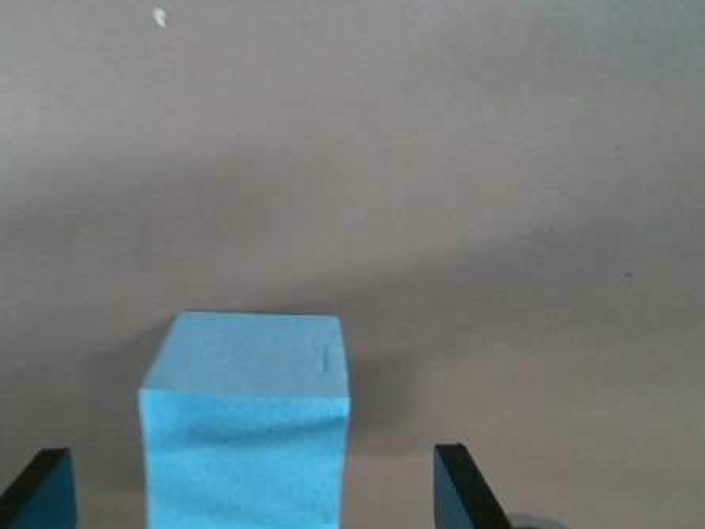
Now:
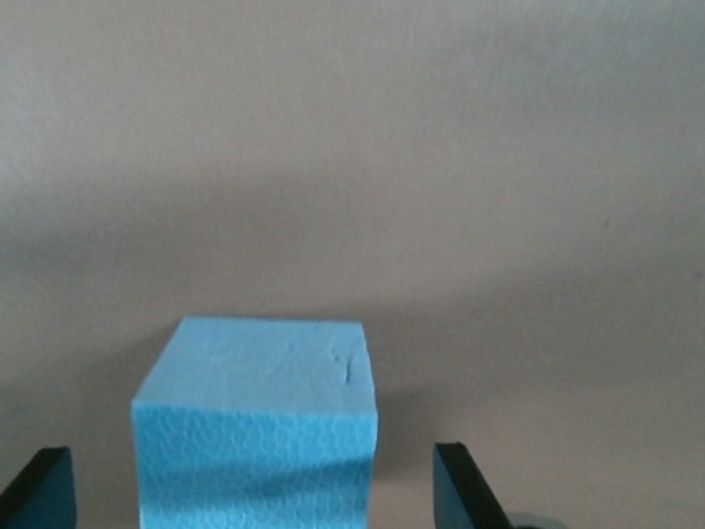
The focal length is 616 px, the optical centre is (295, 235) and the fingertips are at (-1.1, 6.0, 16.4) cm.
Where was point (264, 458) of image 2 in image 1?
[253, 436]
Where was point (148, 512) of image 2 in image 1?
[153, 483]
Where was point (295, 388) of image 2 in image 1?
[279, 376]
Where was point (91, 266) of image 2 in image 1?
[93, 264]
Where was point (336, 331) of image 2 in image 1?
[315, 324]
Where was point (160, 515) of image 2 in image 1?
[165, 486]
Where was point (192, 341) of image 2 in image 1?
[189, 334]
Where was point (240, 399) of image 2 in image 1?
[232, 386]
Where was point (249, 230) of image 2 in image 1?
[240, 219]
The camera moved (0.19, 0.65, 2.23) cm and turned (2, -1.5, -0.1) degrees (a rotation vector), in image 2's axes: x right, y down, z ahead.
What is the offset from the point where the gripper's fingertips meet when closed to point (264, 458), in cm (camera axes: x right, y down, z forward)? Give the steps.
Same point in image 1: (253, 436)
Lens distortion: small
Without the rotation = (253, 436) rotated by (-2, 1.5, 0.1) degrees = (268, 460)
Shift in x = 268 - 264 = 4 px, too small to triangulate
Depth ≈ 14.2 cm
Right of the camera = (x - centre x) * depth / focal length = (264 - 295) * 14.2 / 616 = -0.7 cm
Down from the camera = (y - centre y) * depth / focal length = (458 - 235) * 14.2 / 616 = 5.1 cm
Offset = (right, down, depth) - fingertips = (-0.7, 5.1, 14.2) - (-1.1, 6.0, 16.4) = (0.4, -0.9, -2.2) cm
Is that point where the fingertips would close? maybe
